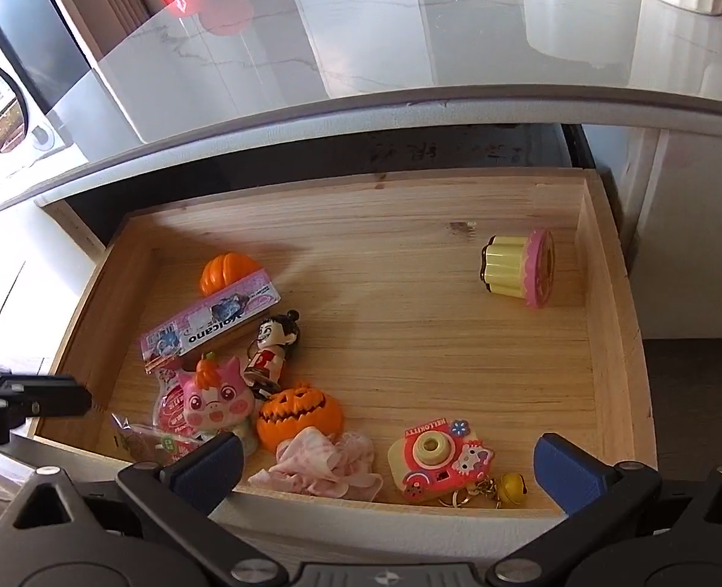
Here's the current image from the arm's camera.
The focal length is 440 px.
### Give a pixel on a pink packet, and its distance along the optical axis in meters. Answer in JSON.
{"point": [214, 319], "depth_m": 0.328}

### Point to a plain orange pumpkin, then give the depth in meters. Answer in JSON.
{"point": [225, 271], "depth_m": 0.352}

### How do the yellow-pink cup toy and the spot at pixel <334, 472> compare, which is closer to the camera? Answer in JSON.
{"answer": "spot at pixel <334, 472>"}

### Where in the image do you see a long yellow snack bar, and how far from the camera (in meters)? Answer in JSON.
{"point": null, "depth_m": null}

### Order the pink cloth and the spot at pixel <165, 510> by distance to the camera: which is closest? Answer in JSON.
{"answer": "spot at pixel <165, 510>"}

